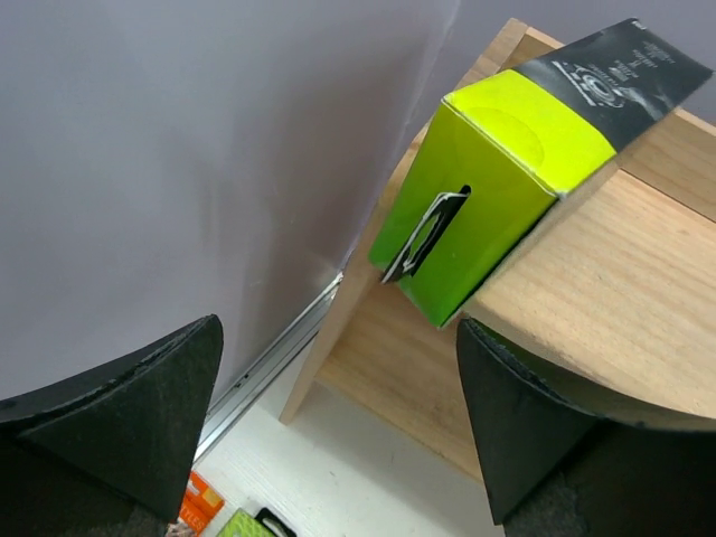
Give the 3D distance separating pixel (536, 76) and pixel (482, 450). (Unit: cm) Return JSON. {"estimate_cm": 14.0}
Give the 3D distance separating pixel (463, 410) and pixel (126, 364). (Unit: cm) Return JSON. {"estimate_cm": 38.9}
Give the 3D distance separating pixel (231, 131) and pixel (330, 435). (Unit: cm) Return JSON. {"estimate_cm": 47.8}
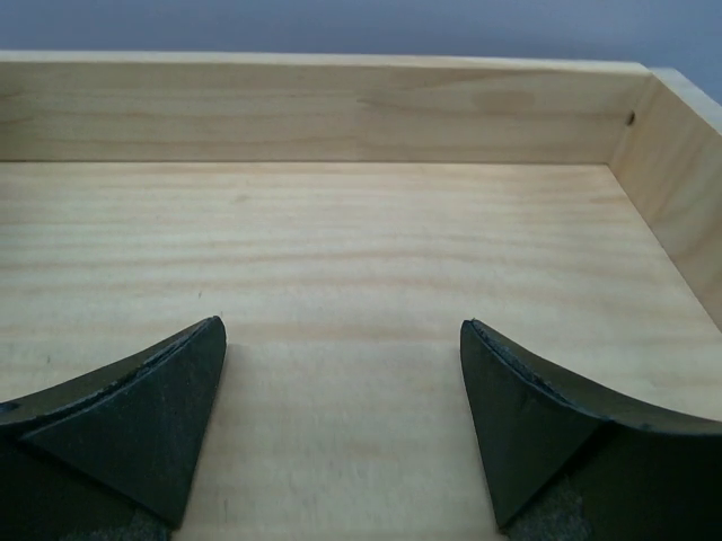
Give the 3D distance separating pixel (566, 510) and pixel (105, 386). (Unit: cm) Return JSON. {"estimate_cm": 8.8}
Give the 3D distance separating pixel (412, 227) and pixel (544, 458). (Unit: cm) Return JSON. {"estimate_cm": 13.3}
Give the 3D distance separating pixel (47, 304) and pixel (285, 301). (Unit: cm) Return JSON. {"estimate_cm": 9.1}
